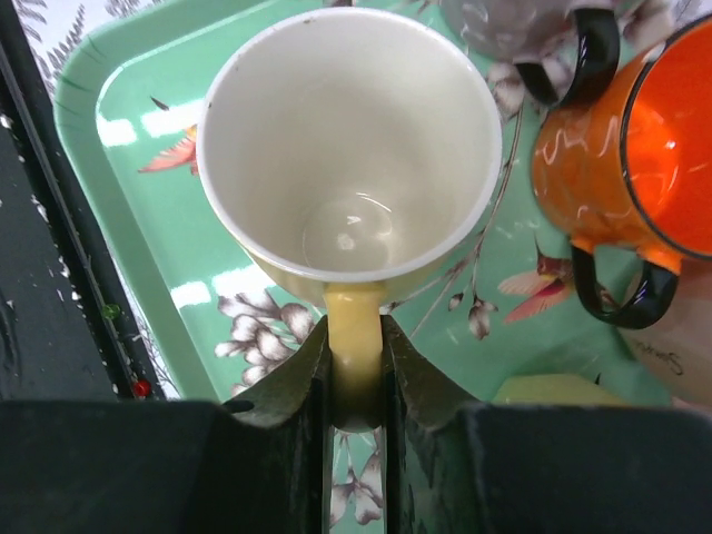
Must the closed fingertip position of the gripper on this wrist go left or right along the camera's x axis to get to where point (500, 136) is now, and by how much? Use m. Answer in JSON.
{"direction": "right", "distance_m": 0.039}

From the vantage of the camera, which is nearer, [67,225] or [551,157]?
[551,157]

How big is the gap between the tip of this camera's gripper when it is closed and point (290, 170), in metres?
0.06

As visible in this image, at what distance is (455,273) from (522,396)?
0.237ft

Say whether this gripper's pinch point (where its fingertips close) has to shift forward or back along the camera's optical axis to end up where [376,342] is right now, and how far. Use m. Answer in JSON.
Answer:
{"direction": "back", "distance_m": 0.034}

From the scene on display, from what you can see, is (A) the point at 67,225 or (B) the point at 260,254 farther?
(A) the point at 67,225

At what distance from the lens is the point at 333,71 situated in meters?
0.14

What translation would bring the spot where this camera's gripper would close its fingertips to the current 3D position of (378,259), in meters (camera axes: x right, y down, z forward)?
(0.010, -0.025, 0.040)

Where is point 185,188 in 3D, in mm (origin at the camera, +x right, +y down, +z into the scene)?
(-94, -45, 234)

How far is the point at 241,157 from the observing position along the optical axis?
0.13 metres

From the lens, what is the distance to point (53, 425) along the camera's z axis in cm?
3.3

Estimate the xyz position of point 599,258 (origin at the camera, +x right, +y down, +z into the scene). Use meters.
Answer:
(0.134, -0.007, 0.243)

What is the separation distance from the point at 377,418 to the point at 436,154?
0.09 m

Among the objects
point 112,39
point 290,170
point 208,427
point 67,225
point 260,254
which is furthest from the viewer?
point 67,225

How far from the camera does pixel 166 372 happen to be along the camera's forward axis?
0.25 metres

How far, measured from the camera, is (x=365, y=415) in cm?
11.5

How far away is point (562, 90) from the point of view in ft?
0.76

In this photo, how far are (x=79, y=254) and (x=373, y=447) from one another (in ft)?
0.66

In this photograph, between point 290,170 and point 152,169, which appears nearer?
point 290,170

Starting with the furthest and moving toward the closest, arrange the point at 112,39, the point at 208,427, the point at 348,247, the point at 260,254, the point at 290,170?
the point at 112,39
the point at 348,247
the point at 290,170
the point at 260,254
the point at 208,427

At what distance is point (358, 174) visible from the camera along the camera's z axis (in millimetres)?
178

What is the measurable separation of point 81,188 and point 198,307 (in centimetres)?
9.3

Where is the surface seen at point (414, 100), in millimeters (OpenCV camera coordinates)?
(17, -55, 141)

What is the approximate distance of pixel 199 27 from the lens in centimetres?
22.4

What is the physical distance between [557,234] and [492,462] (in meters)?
0.23

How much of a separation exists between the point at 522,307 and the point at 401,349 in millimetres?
159

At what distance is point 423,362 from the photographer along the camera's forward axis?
0.326ft
